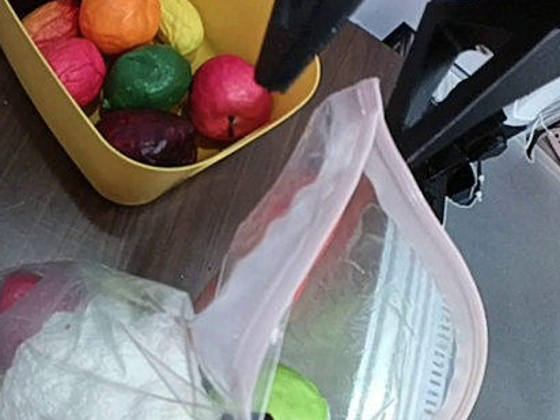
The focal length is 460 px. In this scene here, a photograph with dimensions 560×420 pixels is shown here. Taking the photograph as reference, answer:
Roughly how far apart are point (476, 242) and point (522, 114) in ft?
0.697

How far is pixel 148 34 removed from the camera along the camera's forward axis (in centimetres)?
37.1

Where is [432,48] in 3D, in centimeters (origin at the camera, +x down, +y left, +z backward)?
(-5.7, -5.6, -15.2)

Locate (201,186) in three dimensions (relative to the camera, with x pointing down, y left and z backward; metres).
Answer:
(-0.021, 0.071, -0.413)

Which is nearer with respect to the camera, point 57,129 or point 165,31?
point 57,129

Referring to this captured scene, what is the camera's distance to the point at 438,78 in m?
0.152

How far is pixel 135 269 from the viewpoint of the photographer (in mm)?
361

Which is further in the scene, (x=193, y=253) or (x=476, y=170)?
(x=476, y=170)

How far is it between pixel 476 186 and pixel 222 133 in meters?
0.396

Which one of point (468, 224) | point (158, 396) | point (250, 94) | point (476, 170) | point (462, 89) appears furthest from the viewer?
point (476, 170)

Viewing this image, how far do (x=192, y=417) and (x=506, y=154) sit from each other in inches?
26.44

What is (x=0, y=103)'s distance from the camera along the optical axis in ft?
1.119

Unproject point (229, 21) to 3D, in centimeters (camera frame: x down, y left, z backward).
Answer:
(-18.3, 4.7, -41.5)

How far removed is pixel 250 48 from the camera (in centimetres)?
41.5

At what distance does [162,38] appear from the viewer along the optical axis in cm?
41.4

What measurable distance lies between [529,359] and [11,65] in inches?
28.45

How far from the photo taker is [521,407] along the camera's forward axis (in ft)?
1.759

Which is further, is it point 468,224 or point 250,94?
point 468,224

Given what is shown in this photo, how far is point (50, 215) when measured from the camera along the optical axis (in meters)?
0.338

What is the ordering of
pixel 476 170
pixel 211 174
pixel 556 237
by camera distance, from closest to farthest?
pixel 211 174, pixel 476 170, pixel 556 237

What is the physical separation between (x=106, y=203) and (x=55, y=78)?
0.132m

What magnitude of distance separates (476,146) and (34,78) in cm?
44.2

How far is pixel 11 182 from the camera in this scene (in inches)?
12.95
